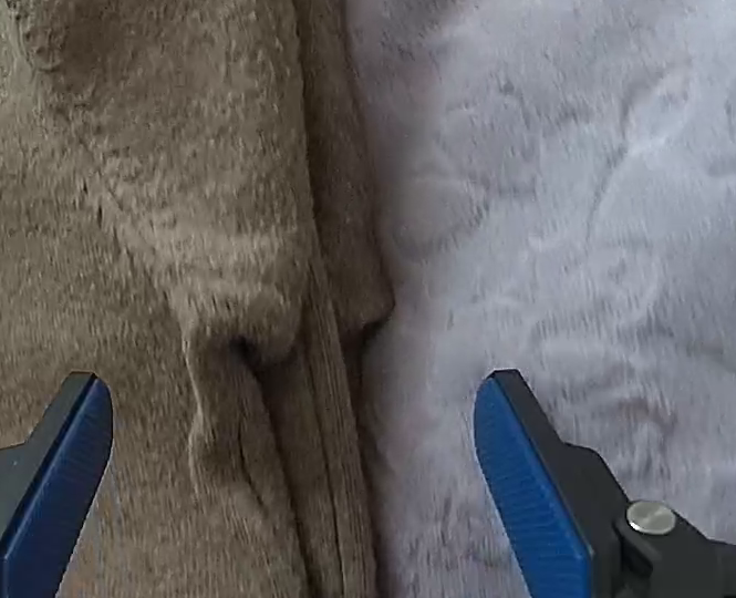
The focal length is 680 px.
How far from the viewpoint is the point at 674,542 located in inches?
2.94

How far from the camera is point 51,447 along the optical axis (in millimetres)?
91

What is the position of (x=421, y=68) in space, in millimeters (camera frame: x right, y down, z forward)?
(11, -46, 133)

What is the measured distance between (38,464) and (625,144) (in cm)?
10.8

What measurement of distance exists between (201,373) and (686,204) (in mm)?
92

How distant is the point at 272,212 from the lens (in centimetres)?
12.7

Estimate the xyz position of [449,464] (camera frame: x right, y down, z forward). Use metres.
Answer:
(0.016, 0.032, 0.129)

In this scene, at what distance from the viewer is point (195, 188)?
135 millimetres

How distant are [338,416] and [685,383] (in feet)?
0.217

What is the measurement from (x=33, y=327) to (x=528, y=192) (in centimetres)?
12.3

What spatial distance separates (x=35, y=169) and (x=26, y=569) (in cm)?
11.5

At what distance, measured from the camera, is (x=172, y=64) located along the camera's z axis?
0.446 ft

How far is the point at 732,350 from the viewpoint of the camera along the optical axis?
0.103 m

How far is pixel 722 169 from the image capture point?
103 mm

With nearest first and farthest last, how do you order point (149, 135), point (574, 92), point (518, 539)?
point (518, 539) → point (574, 92) → point (149, 135)

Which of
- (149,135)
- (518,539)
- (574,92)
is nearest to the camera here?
(518,539)

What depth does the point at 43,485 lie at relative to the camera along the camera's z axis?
84mm

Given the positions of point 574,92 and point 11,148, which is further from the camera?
point 11,148

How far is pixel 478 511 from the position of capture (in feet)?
0.412

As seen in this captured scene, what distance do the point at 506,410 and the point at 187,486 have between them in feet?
0.243

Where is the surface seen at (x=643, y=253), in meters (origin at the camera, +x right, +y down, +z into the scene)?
(0.048, -0.007, 0.111)

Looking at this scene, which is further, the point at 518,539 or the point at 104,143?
the point at 104,143

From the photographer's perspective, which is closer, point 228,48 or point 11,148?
point 228,48
